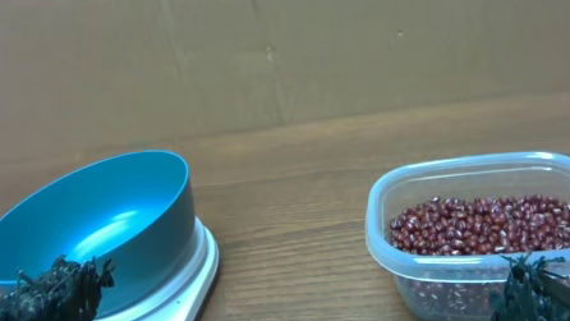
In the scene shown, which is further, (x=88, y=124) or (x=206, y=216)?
(x=88, y=124)

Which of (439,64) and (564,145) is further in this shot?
(439,64)

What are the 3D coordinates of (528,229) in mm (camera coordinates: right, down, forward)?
(172, 49, 287)

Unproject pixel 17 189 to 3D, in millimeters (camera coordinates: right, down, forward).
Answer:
(-425, 46, 678)

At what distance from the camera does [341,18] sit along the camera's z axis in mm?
560

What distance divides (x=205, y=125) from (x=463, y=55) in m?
0.41

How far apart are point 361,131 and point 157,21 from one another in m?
0.34

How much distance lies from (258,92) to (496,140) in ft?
1.12

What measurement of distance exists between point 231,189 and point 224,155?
106mm

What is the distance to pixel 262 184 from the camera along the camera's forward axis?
51.2 centimetres

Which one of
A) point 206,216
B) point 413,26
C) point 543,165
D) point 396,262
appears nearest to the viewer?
point 396,262

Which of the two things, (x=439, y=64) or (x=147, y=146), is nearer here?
(x=439, y=64)

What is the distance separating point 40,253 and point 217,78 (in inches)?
14.00

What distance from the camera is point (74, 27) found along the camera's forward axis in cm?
65.1

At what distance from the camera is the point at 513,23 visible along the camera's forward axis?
0.52 m

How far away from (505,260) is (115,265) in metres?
0.24

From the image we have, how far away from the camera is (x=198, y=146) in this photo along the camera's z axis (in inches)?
26.18

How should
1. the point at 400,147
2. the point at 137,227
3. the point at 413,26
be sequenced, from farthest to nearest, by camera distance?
1. the point at 413,26
2. the point at 400,147
3. the point at 137,227

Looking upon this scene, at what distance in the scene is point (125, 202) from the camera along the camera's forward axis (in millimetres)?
425

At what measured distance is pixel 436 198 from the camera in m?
0.33

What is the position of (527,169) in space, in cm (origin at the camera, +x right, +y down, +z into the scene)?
(18.7, 0.7, 31.0)

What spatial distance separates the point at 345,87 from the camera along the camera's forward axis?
1.993ft

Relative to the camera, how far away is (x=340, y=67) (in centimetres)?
59.4
